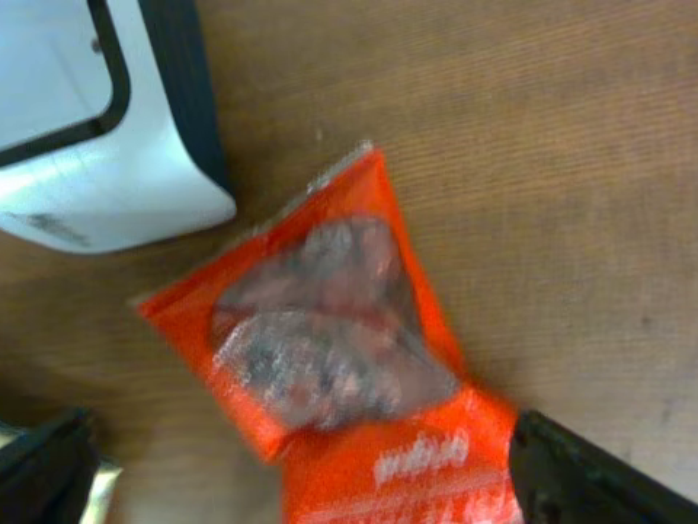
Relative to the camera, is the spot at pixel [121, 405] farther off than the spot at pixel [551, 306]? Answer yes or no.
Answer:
Yes
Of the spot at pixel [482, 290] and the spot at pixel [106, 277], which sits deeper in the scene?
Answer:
The spot at pixel [106, 277]
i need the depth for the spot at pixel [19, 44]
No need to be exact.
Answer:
About 15 cm
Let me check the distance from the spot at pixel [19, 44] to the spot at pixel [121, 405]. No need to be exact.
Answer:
About 16 cm
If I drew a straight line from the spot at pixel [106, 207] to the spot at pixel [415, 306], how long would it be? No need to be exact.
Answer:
About 12 cm
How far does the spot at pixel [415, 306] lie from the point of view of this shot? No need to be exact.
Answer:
About 18 cm
